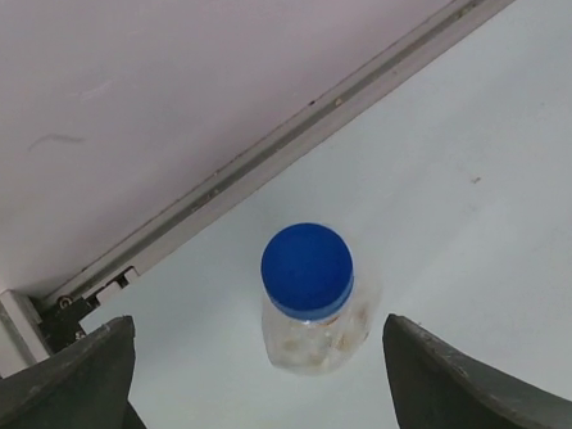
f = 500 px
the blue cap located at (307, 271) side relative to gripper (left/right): right
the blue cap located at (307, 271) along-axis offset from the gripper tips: 0.020 meters
